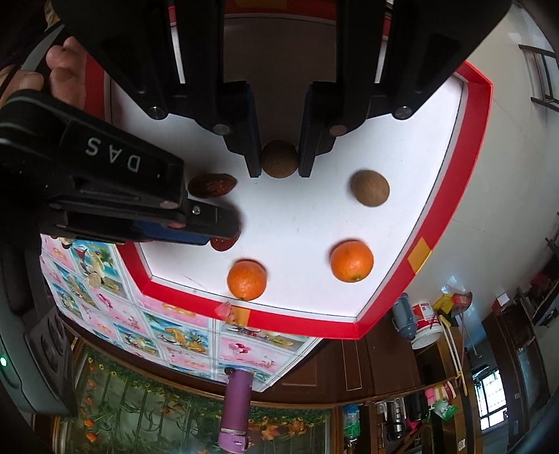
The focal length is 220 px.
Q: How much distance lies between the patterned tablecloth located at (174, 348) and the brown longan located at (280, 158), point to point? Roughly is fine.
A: 48 centimeters
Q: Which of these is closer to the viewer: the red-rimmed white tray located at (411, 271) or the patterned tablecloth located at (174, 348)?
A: the red-rimmed white tray
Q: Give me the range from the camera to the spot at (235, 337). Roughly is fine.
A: 30 centimeters
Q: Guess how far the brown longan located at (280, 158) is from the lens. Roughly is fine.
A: 11 centimeters
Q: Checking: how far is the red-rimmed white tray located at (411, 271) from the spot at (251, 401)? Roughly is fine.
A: 126 centimeters
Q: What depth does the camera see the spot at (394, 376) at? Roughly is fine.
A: 98 centimeters
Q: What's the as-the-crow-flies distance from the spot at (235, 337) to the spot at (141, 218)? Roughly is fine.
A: 29 centimeters
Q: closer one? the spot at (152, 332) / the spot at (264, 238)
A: the spot at (264, 238)
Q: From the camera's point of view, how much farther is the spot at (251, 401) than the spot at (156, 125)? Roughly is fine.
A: 78 centimeters
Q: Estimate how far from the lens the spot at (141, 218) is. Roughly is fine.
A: 8 centimeters
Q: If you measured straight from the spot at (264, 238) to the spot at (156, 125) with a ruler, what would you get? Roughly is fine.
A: 12 centimeters
